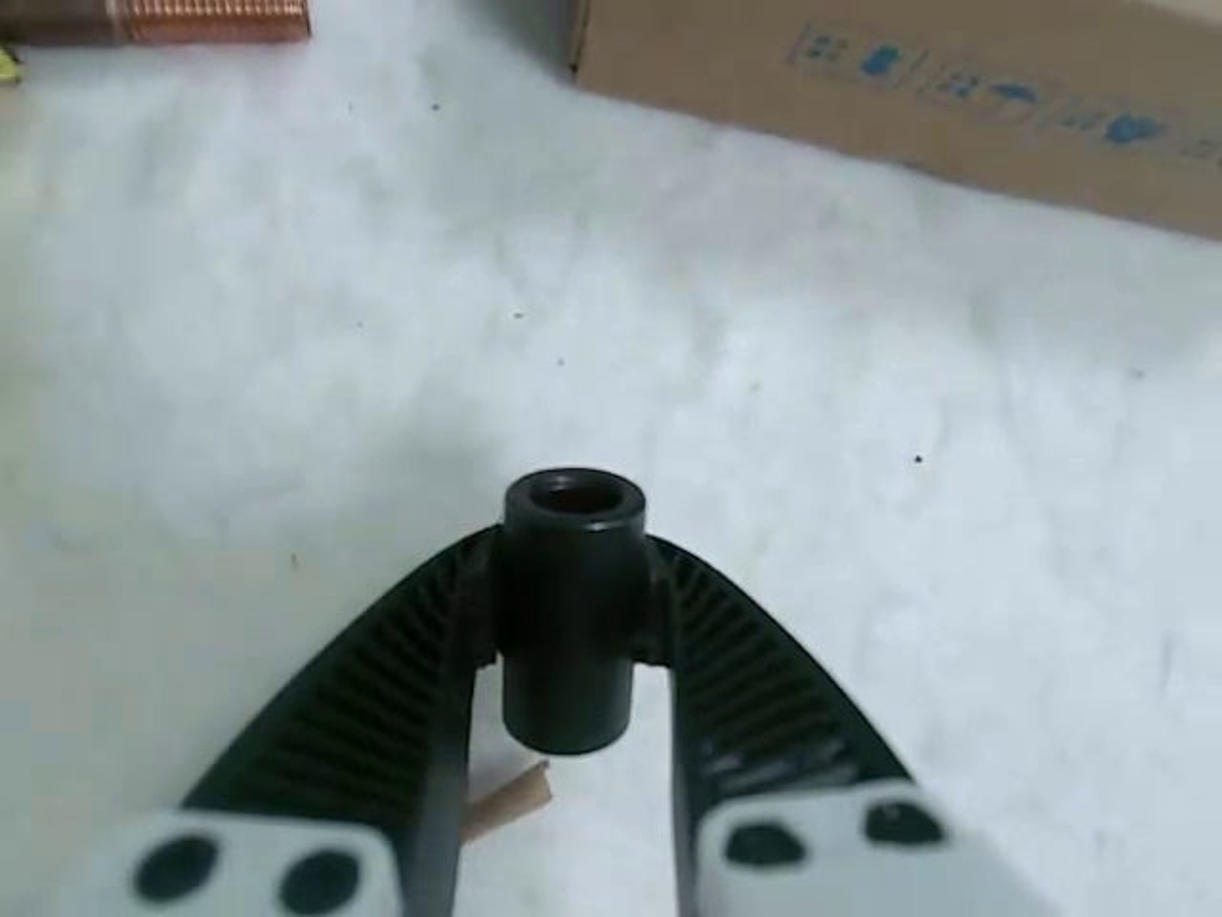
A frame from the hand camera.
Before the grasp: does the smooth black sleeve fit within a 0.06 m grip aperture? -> yes
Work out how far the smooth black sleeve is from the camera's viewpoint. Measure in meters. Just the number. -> 0.116
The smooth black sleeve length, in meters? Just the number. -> 0.040
